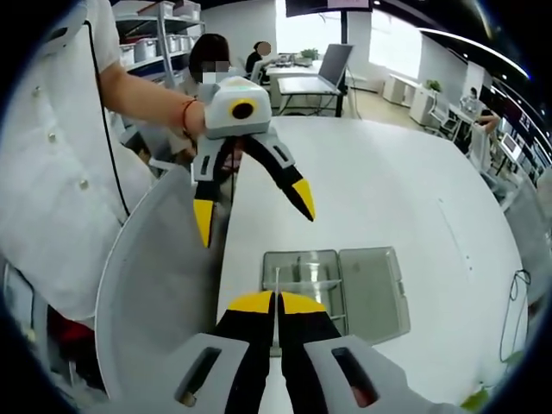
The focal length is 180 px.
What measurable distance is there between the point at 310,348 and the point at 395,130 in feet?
2.917

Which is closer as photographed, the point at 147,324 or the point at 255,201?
the point at 147,324

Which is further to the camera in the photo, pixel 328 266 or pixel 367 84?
pixel 367 84

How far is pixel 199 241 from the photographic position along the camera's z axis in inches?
12.13

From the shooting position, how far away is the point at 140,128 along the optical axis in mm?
753

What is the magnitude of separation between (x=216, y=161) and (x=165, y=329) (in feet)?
0.806

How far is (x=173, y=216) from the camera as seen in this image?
0.271 m

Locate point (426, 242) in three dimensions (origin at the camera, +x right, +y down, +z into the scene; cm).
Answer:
(34.0, 7.1, 30.8)

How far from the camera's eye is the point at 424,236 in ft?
1.042

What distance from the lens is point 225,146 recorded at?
20.2 cm

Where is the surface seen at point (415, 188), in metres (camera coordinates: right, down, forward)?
(0.398, -0.066, 0.413)

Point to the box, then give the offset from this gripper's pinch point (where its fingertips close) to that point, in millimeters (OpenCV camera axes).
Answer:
(302, 289), offset (37, 64, 149)

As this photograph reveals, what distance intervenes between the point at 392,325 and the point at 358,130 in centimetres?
65.6

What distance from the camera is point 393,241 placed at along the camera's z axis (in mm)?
319

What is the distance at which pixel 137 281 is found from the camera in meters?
0.193

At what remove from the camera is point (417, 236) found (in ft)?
1.052

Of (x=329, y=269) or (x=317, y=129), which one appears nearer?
(x=329, y=269)

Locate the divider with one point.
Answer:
[276,283]

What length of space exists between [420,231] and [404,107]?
470.3 centimetres
